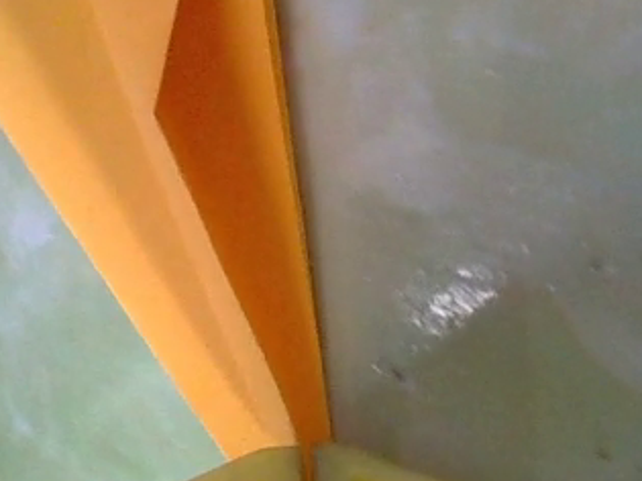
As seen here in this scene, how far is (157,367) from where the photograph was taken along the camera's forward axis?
0.391 feet

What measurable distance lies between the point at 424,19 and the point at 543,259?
25mm

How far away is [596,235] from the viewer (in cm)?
6.8

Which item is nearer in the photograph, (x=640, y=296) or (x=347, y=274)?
(x=640, y=296)

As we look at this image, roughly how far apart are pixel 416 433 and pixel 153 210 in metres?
0.05

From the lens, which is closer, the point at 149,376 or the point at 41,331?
the point at 149,376

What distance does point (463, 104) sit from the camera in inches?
2.92

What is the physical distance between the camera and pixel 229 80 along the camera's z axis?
0.301 ft

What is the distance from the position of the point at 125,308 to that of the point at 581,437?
0.231 ft

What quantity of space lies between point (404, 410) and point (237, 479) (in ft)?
0.06

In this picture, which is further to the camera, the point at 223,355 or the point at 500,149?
the point at 223,355

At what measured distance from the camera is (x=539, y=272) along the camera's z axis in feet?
0.24

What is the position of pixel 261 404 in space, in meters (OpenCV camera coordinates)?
(-0.007, 0.020, 0.101)

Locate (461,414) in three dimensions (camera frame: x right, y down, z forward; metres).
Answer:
(0.014, 0.018, 0.083)

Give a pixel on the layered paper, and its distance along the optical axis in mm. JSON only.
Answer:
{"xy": [219, 174], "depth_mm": 97}

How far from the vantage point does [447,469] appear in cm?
8.6

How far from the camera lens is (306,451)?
9.4 cm

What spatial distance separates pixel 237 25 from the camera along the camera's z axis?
0.09m
